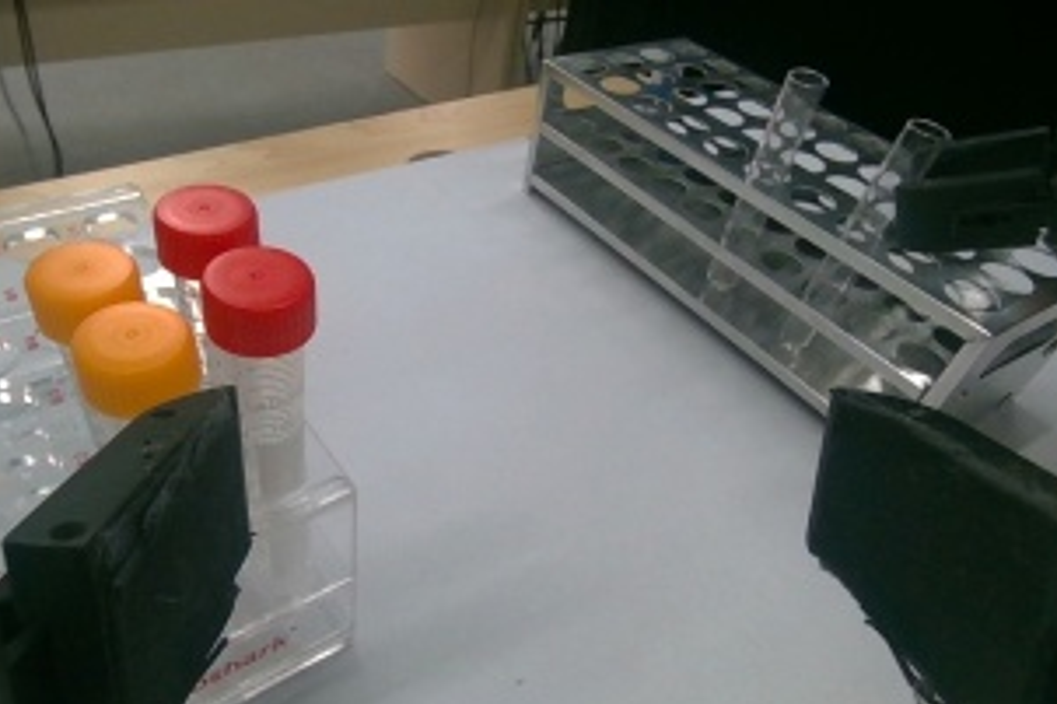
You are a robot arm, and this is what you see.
**Question:** If this photo were flipped vertically, which side would the red cap at 257,278 be on, right or left?
**Answer:** left

**Question:** For someone facing the lens head-on, which arm, right or left, would have to reach across their body to touch the orange cap at 134,348?
**Answer:** left

